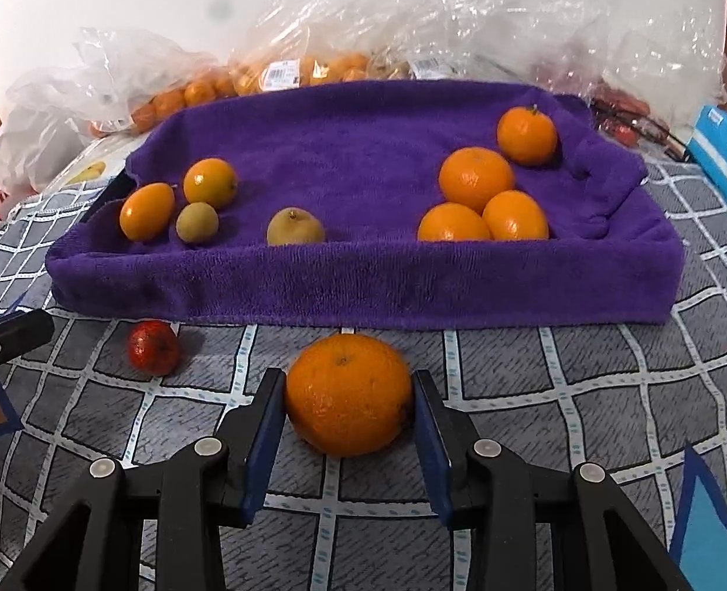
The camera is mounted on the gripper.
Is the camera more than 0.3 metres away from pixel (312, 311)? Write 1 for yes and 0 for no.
0
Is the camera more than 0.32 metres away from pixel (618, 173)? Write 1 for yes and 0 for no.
0
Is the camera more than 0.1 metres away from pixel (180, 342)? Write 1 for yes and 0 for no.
1
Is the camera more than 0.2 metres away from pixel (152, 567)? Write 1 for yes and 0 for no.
0
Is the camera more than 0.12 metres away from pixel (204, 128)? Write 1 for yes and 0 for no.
1
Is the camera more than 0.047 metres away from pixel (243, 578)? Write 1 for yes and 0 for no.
1
